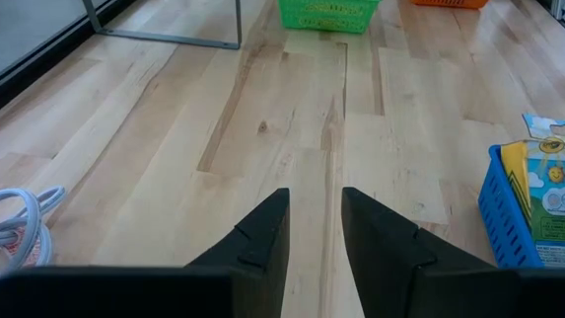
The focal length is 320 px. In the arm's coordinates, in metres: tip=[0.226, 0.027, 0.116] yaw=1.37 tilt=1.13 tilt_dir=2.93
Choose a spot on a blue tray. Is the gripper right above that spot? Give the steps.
Blue tray: pixel (516, 254)
Where the gripper would land: (297, 317)
Gap right in the picture ≈ 0.141 m
Gap up in the picture ≈ 0.031 m
Picture right, in the arm's axes = (cos(yaw), sin(yaw)) = (cos(1.37), sin(1.37)) = (0.199, 0.980)
Picture up, in the arm's axes = (-sin(yaw), cos(yaw)) = (-0.980, 0.199)
Move = gap right · picture right + gap up · picture up = 0.141 · (0.199, 0.980) + 0.031 · (-0.980, 0.199) = (-0.002, 0.144) m
Goal = tip + move = (0.226, 0.027) + (-0.002, 0.144) = (0.224, 0.171) m
Length of the move = √((-0.002)² + 0.144²) = 0.144 m
Lined up (within 0.02 m)? 0.144 ≥ 0.02, so no
